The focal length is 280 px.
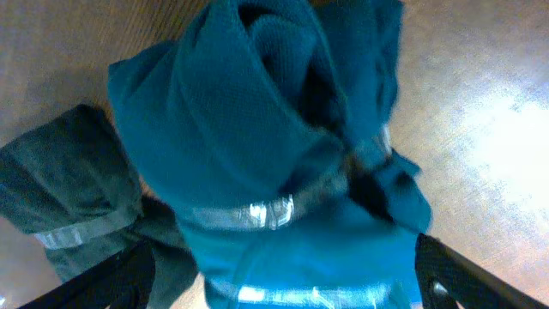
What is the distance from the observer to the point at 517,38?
0.411ft

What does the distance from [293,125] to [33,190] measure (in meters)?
0.20

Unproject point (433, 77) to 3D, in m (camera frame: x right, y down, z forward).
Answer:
(0.081, -0.038, 0.139)

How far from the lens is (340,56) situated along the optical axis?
0.10m

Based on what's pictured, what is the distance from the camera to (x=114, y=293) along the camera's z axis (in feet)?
0.21

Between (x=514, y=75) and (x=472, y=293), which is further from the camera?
(x=514, y=75)

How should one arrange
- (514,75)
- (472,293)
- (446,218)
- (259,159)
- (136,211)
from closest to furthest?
(472,293) → (259,159) → (514,75) → (446,218) → (136,211)

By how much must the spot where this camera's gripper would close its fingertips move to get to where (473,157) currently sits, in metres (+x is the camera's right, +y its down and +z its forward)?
(0.110, -0.033, 0.056)

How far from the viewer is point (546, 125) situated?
137 mm

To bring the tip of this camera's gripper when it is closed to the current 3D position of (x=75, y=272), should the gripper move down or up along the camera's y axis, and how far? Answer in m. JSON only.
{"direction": "down", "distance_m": 0.054}

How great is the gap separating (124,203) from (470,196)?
215 mm

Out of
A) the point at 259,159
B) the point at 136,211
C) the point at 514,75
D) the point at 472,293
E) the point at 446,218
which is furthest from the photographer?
the point at 136,211

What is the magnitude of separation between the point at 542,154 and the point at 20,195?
0.32 m

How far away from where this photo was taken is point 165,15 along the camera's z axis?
0.509 ft

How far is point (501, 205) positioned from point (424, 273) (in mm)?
118

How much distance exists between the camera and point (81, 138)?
177 millimetres

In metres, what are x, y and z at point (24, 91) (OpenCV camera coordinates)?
(-0.179, -0.045, 0.199)

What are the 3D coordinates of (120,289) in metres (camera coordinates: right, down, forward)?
(-0.037, 0.033, 0.068)

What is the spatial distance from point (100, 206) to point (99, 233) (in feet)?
0.07

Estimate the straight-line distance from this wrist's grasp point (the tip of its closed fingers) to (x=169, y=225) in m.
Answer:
0.13

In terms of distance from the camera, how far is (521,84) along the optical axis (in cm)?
13.2

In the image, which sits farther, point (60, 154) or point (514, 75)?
point (60, 154)

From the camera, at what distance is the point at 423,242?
82 millimetres

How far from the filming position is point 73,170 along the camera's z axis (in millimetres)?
174

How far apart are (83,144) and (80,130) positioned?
0.033 feet

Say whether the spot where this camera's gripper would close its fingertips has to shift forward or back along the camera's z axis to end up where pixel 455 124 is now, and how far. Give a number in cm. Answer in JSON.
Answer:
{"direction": "forward", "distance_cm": 5.1}

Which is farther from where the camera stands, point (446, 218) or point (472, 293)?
point (446, 218)
